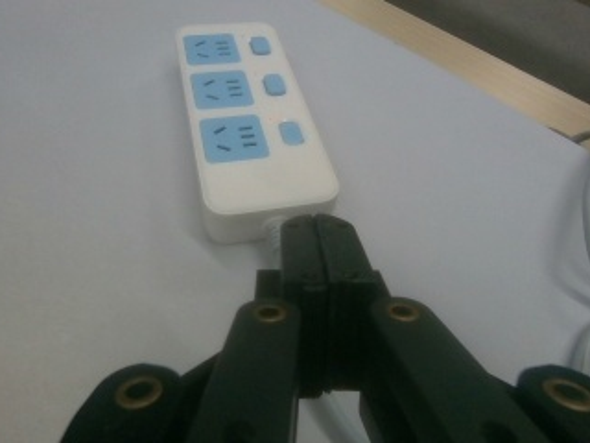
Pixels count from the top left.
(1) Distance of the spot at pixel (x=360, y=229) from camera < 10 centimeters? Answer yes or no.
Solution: no
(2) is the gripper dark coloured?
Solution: Yes, the gripper is dark, close to black.
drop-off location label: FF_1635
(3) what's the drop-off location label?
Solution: It's FF_1635.
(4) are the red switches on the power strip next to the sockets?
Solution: There are switches next to the sockets, but they're blue, not red.
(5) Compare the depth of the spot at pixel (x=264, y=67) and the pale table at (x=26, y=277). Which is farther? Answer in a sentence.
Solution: The spot at pixel (x=264, y=67) is more distant.
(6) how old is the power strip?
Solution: Can't tell its age from a photo.
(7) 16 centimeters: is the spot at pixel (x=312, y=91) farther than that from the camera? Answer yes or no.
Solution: yes
